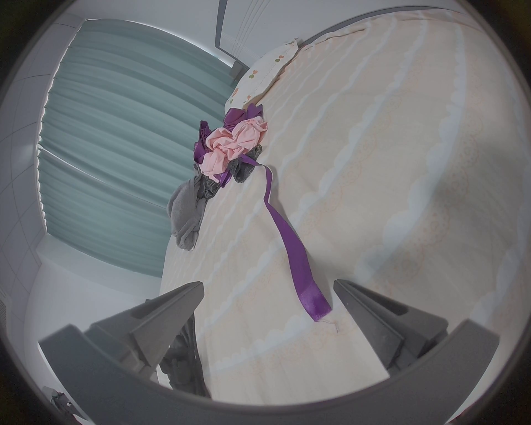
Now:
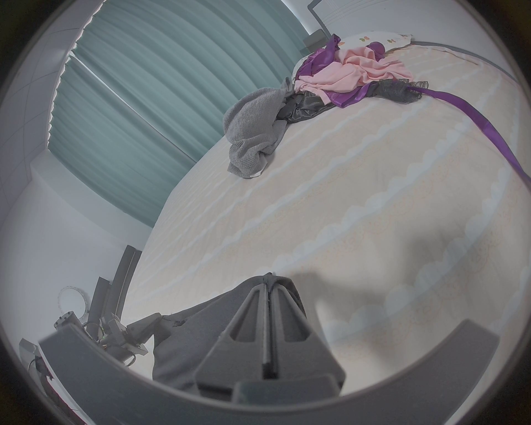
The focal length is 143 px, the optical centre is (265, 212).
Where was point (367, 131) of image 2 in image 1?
[221, 220]
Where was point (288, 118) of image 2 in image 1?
[205, 196]
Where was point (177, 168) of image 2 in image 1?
[166, 222]
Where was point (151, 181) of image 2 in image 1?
[148, 239]
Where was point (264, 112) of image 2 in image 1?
[184, 205]
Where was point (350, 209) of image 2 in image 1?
[206, 279]
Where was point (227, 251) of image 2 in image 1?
hidden
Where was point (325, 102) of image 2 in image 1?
[217, 182]
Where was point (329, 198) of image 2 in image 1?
[203, 272]
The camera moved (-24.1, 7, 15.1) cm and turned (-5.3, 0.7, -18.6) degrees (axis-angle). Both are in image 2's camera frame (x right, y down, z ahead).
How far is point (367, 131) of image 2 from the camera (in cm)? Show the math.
Same point in image 1: (221, 220)
Lens distortion: too large to triangulate
Depth by eye ≈ 15.7 cm
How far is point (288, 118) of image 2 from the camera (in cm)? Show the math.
Same point in image 1: (205, 196)
Lens distortion: too large to triangulate
Depth by eye ≈ 31.6 cm
